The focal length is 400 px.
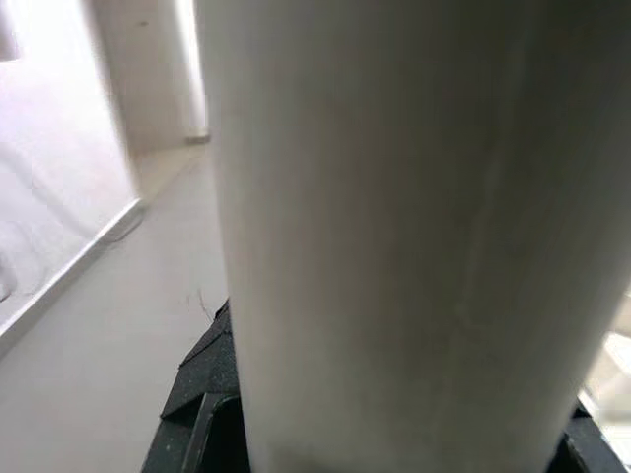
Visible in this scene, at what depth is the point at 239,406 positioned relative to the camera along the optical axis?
61 mm

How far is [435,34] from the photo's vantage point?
1.55 inches

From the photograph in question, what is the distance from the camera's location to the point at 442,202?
0.044m

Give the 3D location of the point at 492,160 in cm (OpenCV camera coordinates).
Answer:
(1.9, -0.8, 4.2)

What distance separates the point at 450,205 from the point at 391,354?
21 millimetres

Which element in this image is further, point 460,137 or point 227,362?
point 227,362

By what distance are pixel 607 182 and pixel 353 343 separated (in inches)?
1.39

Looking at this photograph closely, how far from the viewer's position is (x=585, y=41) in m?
0.040

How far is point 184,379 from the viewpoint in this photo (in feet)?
0.217

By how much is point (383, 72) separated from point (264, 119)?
1.4 centimetres

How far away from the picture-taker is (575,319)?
0.052m

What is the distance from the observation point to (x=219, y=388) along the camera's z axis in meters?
0.062

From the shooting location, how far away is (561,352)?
0.054 m

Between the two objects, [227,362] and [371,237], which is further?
[227,362]

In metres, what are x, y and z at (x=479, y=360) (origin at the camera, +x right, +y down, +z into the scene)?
(0.021, 0.017, 0.052)

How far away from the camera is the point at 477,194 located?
0.142 ft

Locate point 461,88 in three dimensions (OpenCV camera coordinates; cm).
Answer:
(1.5, -1.5, 4.0)

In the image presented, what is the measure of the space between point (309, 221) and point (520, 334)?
31mm

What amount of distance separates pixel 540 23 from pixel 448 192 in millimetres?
19
